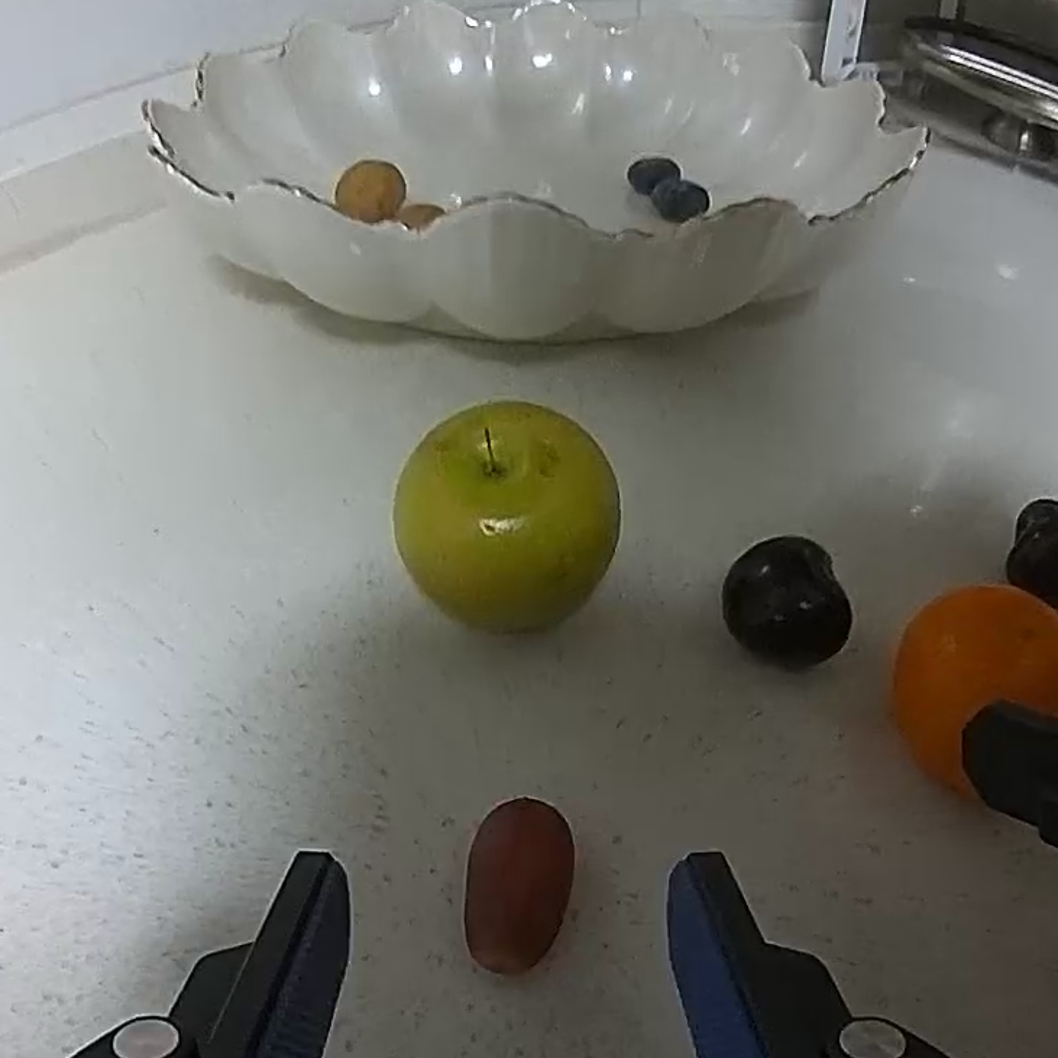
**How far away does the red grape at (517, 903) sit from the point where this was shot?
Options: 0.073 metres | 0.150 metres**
0.150 metres

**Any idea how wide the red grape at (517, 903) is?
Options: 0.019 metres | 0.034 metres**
0.019 metres

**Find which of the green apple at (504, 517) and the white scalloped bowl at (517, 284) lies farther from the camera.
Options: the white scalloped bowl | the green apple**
the white scalloped bowl

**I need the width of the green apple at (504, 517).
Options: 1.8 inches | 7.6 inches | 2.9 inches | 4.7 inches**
1.8 inches

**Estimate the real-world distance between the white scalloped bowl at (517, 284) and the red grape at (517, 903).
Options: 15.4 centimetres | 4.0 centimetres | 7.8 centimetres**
15.4 centimetres

